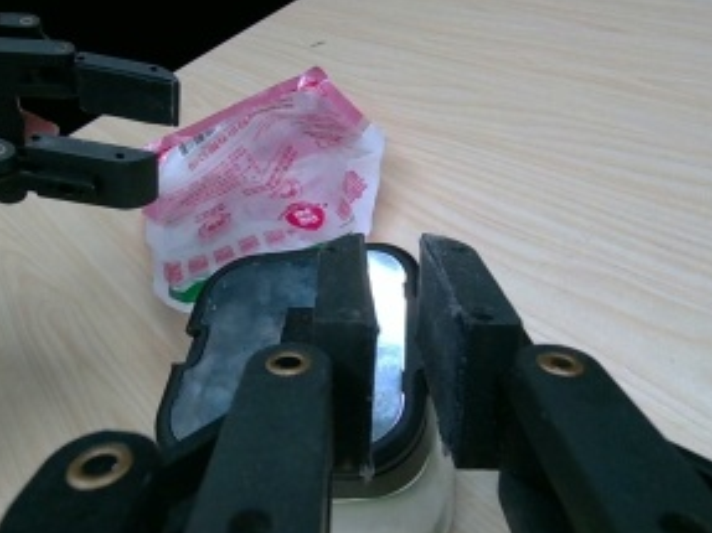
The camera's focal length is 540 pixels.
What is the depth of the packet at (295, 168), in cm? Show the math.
True span ≈ 15.4 cm
Edge pixels: (146, 233), (381, 132)
Apparent span = √((381 - 146)² + (233 - 132)²) = 256 px
Depth = focal length · true span / apparent span = 540 · 15.4 / 256 = 32.5 cm
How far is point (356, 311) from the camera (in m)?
0.078
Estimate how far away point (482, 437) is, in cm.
7.7
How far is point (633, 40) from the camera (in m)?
0.379
